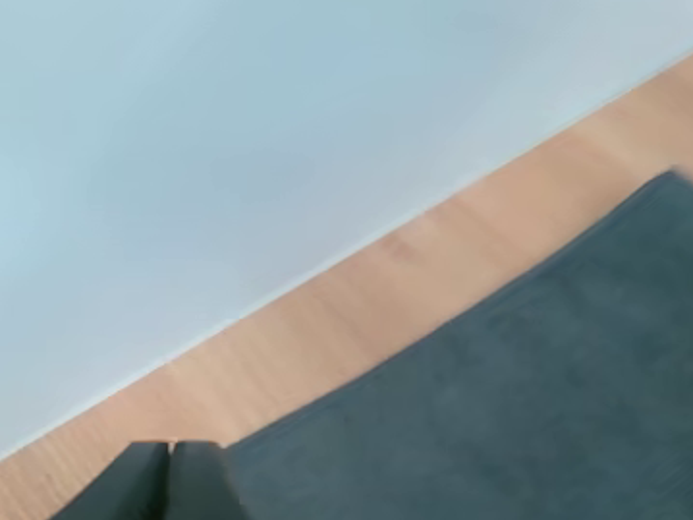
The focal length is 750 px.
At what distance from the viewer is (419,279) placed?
37.9cm

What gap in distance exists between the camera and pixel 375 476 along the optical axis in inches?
12.49

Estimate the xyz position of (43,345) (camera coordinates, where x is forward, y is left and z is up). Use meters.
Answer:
(0.289, 0.122, -0.034)

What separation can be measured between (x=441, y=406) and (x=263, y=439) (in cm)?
8.0

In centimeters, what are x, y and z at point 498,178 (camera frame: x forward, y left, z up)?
(41.9, -8.1, 4.3)

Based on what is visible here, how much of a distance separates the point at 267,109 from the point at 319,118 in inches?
1.17

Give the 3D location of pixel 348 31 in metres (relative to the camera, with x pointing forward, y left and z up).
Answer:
(0.278, 0.000, 0.083)

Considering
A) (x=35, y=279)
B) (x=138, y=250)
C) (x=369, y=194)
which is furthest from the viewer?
(x=369, y=194)

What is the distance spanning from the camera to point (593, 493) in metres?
0.315

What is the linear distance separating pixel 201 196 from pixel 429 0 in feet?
0.376

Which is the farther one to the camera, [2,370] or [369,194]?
[369,194]

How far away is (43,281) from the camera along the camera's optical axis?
265 millimetres

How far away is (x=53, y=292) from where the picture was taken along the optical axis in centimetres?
27.3

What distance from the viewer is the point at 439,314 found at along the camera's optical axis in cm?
36.8

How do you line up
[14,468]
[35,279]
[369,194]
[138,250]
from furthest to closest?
1. [369,194]
2. [14,468]
3. [138,250]
4. [35,279]

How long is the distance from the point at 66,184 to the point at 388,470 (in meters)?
0.177

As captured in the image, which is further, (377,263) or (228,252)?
(377,263)

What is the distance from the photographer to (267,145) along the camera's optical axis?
0.293 m

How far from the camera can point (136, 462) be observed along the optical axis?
108 millimetres

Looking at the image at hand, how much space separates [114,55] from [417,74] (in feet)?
0.470

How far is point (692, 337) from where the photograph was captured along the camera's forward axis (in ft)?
1.176

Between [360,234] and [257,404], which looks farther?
[360,234]
